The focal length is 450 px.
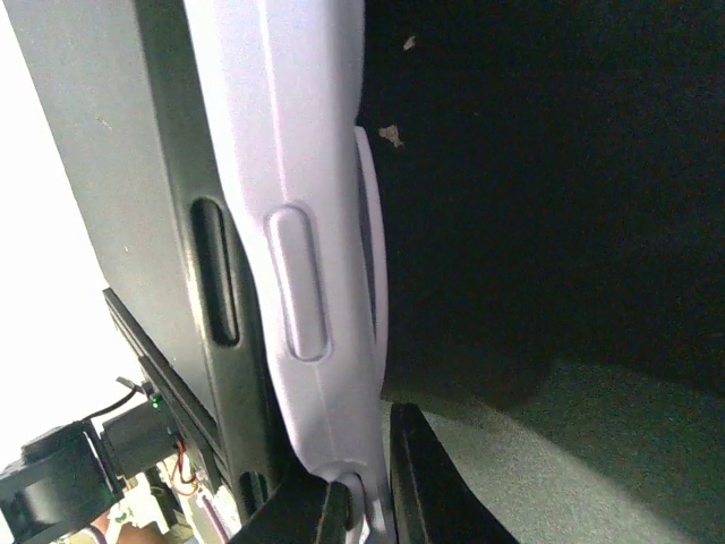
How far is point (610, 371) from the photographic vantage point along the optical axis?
0.238ft

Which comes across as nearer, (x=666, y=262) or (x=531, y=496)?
(x=666, y=262)

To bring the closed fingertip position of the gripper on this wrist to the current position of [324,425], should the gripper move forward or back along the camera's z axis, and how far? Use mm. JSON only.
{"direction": "back", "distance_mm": 38}

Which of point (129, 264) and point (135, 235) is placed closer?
point (135, 235)

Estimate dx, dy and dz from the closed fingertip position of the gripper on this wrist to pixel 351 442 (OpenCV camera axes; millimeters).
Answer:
(-4, -11, -37)

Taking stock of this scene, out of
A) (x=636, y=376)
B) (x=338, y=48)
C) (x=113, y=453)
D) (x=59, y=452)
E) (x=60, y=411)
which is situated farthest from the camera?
(x=60, y=411)

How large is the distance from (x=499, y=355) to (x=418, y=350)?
0.03 m

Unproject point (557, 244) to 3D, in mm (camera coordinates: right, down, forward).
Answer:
(33, -5, 72)

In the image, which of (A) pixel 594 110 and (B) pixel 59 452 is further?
(B) pixel 59 452

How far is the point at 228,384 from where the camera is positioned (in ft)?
0.21

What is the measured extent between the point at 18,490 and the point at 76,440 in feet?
0.17

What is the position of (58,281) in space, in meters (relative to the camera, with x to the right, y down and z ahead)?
(-0.438, 0.012, 0.641)

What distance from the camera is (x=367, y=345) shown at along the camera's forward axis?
0.181ft

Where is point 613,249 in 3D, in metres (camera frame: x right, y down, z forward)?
(0.038, -0.003, 0.065)

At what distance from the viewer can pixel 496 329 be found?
0.09m

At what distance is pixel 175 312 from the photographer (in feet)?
1.06

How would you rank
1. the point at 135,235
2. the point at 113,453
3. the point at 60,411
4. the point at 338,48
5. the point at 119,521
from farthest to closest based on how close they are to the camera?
the point at 119,521 > the point at 60,411 > the point at 113,453 > the point at 135,235 > the point at 338,48

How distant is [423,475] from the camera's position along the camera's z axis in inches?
2.47

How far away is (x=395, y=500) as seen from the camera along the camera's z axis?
73mm

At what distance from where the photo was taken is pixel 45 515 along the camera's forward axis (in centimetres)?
36.3

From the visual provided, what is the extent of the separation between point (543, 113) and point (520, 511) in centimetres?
8.8

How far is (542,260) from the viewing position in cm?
7.5

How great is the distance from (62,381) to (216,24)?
80.6 centimetres

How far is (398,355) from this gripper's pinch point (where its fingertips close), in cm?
2.7

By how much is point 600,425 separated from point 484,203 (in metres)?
0.04

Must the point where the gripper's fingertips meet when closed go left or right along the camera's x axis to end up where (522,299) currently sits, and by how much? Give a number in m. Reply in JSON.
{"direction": "right", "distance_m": 0.027}

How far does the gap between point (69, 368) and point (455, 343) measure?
765 millimetres
